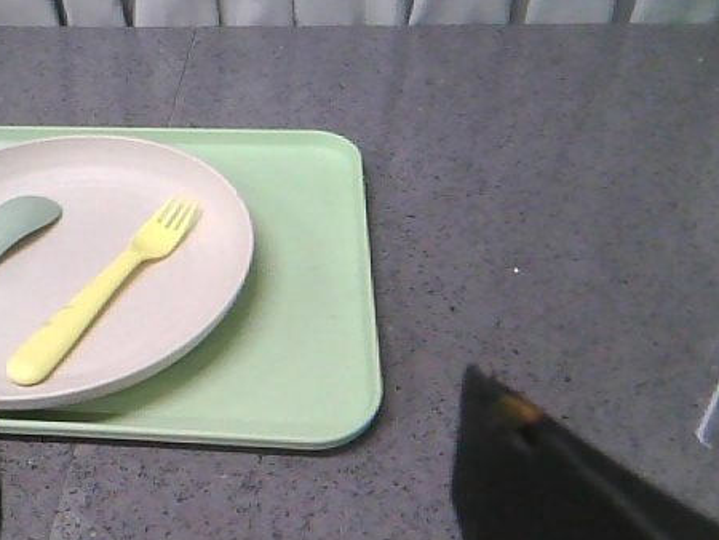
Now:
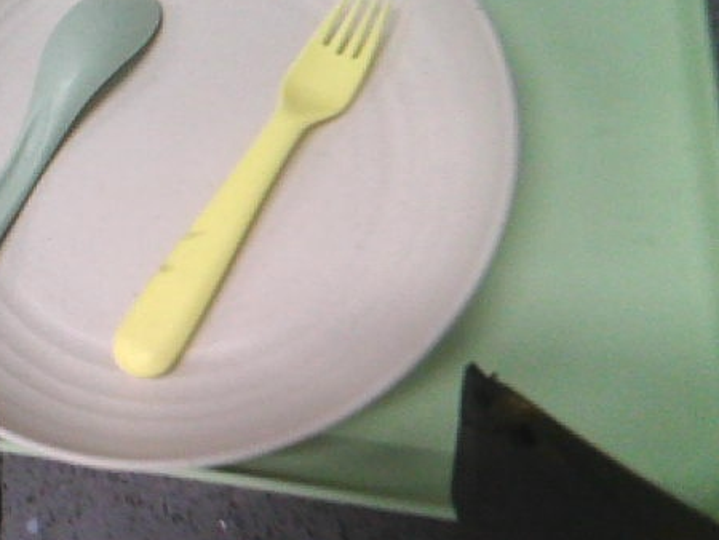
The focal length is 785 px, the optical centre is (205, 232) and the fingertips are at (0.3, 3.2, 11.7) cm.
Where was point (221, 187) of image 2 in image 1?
[87, 286]
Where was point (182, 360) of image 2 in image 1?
[52, 375]
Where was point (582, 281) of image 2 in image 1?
[297, 337]
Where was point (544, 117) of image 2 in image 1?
[282, 262]
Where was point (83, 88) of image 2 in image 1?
[7, 240]
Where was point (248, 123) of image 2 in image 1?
[108, 260]
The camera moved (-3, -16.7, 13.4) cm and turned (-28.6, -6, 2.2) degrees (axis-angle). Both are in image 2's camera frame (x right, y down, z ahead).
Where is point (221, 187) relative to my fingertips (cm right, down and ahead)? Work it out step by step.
In image 1: (87, 286)
Lens distortion: small
Corrected for the turn = (87, 286) rotated by (28.6, 6, -2.2) degrees = (159, -124)
Disparity in y = -124 − 187 = -311 px
Pixels from centre = -124 − 232 = -356 px
Depth = (focal length × move down − pixels from centre × move ahead) ÷ disparity = (785 × (-16.7) − (-356) × 13.4) ÷ (-311) = (-13109.5 − (-4770.4)) ÷ (-311) = -8339.1 ÷ (-311) = 26.8 cm
Right of the camera = (x − centre x) × depth ÷ focal length = (221 − 205) × 26.8 ÷ 785 = 0.5 cm
Down from the camera = (y − centre y) × depth ÷ focal length = (187 − 232) × 26.8 ÷ 785 = -1.5 cm
Offset = (right, down, depth) − fingertips = (0.5, -1.5, 26.8) − (0.3, 3.2, 11.7) = (0.2, -4.7, 15.1) cm
Would closing now pinch that exact spot? no
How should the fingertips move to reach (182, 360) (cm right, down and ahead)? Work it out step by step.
In image 1: (52, 375)
Lens distortion: small
Corrected for the turn = (52, 375) rotated by (28.6, 6, -2.2) degrees = (132, -22)
Disparity in y = -22 − 360 = -382 px
Pixels from centre = -22 − 232 = -254 px
Depth = (focal length × move down − pixels from centre × move ahead) ÷ disparity = (785 × (-16.7) − (-254) × 13.4) ÷ (-382) = (-13109.5 − (-3403.6)) ÷ (-382) = -9705.9 ÷ (-382) = 25.4 cm
Right of the camera = (x − centre x) × depth ÷ focal length = (182 − 205) × 25.4 ÷ 785 = -0.7 cm
Down from the camera = (y − centre y) × depth ÷ focal length = (360 − 232) × 25.4 ÷ 785 = 4.1 cm
Offset = (right, down, depth) − fingertips = (-0.7, 4.1, 25.4) − (0.3, 3.2, 11.7) = (-1.0, 0.9, 13.7) cm
Would closing now pinch that exact spot? no
